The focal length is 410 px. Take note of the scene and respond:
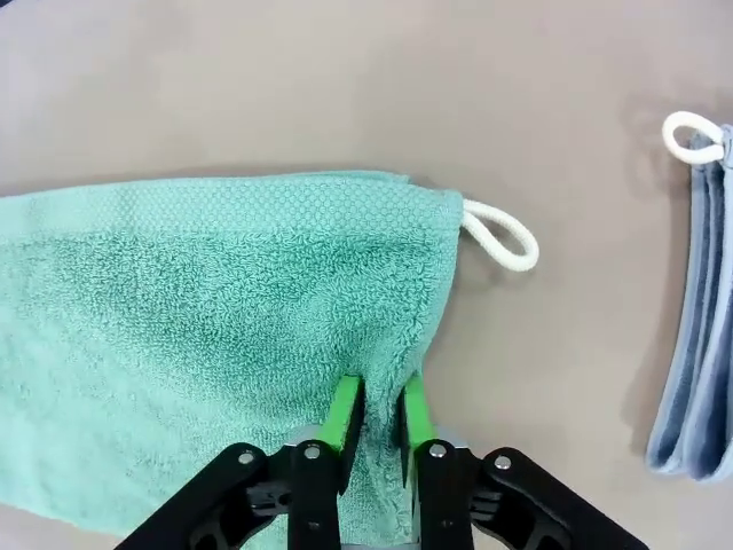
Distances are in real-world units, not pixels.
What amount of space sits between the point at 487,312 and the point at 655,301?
0.266ft

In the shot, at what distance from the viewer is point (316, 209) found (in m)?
0.128

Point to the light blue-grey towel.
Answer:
[699, 322]

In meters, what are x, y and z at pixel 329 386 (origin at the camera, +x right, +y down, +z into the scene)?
(-0.014, 0.036, 0.141)

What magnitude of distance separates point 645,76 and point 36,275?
26.7 centimetres

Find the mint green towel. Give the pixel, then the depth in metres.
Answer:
(207,311), 0.137 metres

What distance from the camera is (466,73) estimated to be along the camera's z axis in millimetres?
134

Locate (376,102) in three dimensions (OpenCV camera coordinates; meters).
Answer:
(0.003, -0.063, 0.137)

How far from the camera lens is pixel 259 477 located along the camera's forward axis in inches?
3.65

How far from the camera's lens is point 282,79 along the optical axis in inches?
5.31

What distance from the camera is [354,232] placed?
5.09 inches

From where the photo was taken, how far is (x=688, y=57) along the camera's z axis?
127 millimetres

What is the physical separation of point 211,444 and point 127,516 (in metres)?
0.074

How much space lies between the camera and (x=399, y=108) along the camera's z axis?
0.451 ft

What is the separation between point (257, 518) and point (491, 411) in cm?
10.9

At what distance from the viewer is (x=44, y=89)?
13.3 cm
